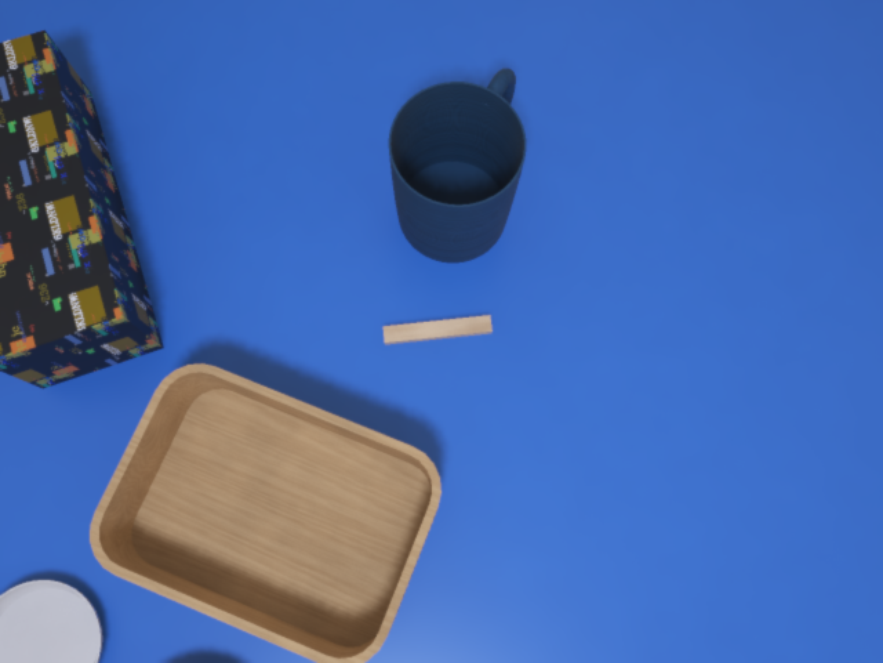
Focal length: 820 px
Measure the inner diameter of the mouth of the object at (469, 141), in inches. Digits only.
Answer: 2.9
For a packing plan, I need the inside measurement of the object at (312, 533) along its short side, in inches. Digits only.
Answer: 4.3
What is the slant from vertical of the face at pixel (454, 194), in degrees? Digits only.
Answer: 90
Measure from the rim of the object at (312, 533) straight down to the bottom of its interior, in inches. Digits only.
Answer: 1.9
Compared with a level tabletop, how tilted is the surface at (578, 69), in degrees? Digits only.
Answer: 0
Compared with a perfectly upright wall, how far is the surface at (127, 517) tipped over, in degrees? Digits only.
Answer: 0
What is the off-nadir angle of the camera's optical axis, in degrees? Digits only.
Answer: 15
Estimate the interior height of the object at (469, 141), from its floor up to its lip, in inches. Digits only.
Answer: 3.6
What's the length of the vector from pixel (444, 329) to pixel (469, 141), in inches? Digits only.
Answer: 4.7
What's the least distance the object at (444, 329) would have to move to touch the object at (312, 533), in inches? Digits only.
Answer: 2.3
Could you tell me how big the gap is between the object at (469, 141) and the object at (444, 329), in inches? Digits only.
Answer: 1.5
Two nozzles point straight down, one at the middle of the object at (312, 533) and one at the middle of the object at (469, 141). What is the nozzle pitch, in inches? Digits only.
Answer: 8.6
